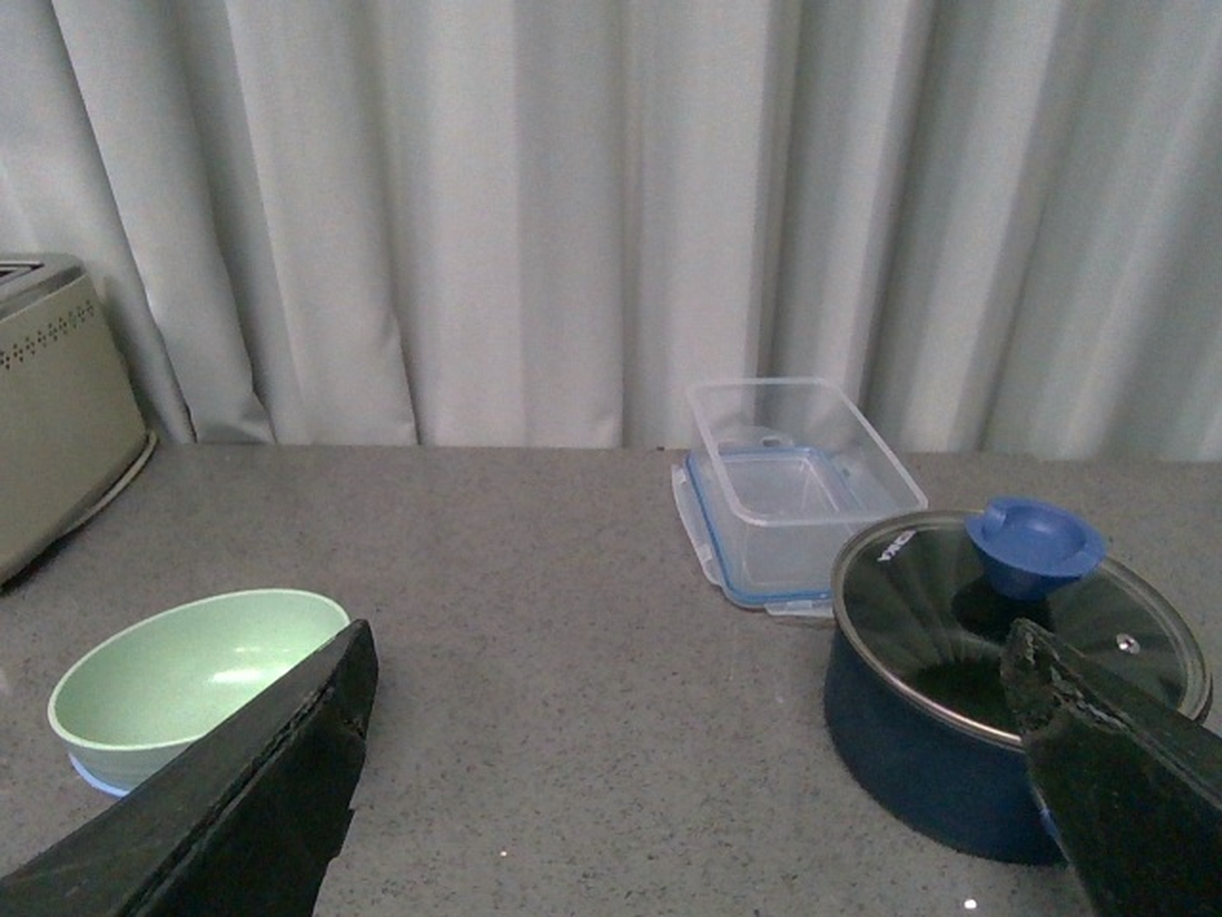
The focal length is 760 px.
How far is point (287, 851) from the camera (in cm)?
7.9
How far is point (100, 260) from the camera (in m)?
0.62
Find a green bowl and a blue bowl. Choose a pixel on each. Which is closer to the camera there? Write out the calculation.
Green bowl: pixel (184, 669), depth ~ 41.6 cm
Blue bowl: pixel (92, 774), depth ~ 32.8 cm
Compare the depths: 32.8 < 41.6
Answer: blue bowl
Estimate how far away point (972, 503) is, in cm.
63.7
